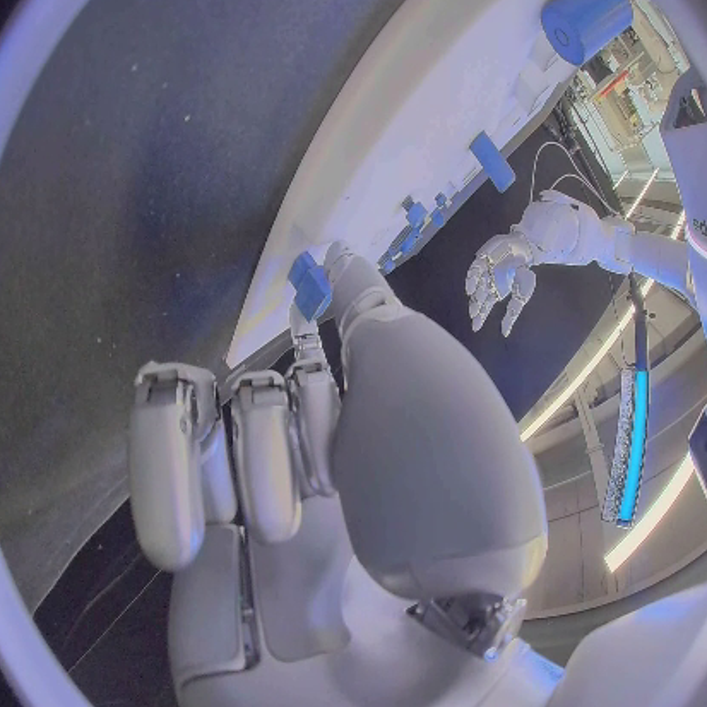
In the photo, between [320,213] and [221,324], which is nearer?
[320,213]

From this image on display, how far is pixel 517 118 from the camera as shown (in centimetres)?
16.5

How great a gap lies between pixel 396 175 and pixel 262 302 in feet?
0.302

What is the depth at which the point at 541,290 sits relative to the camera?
102.5 centimetres

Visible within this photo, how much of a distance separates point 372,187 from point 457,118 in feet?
0.168

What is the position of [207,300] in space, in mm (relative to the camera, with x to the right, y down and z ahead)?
(-65, -19, 92)

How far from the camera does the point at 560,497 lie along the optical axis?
1.928 metres

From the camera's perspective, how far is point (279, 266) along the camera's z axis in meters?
0.112

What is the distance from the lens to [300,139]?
0.062 metres

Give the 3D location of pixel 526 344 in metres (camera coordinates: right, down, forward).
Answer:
(1.026, -0.038, 1.140)

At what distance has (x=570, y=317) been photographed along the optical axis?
3.351ft

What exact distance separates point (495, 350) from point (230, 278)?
1.406 meters

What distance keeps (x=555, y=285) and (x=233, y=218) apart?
5.055 feet

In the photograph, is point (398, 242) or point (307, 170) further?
point (398, 242)

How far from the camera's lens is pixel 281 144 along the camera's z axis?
0.191 feet

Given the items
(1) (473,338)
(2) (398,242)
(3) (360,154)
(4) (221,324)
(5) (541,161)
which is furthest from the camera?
(1) (473,338)

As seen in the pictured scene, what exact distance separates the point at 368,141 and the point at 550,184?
885mm

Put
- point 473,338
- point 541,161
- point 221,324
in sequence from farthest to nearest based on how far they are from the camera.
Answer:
point 473,338 → point 541,161 → point 221,324

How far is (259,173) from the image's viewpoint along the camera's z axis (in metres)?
0.061

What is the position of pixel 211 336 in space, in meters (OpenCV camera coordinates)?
(-0.080, -0.007, 0.117)

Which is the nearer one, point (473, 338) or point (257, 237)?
point (257, 237)

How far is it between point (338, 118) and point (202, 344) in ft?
0.369

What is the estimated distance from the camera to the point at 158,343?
8.0cm
